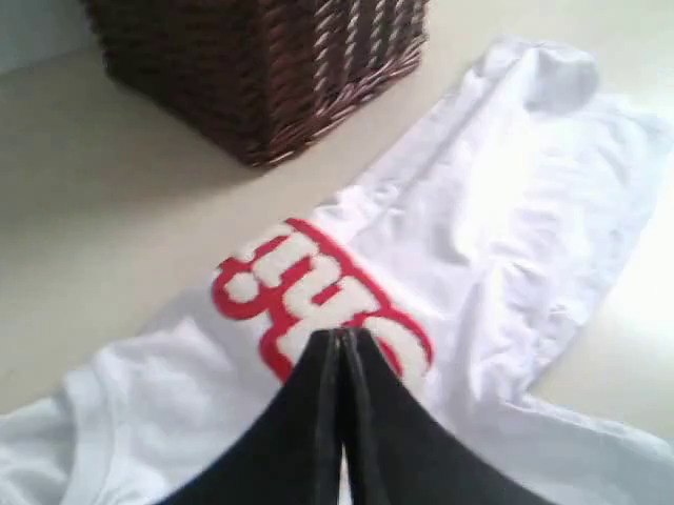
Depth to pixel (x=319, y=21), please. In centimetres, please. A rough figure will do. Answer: 39
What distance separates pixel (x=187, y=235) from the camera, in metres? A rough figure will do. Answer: 0.41
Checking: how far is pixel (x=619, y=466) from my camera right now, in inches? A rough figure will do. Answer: 11
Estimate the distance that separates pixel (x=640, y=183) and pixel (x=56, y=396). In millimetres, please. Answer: 482
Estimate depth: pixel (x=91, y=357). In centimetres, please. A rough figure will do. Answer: 33
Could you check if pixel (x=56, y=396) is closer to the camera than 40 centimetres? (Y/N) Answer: Y.
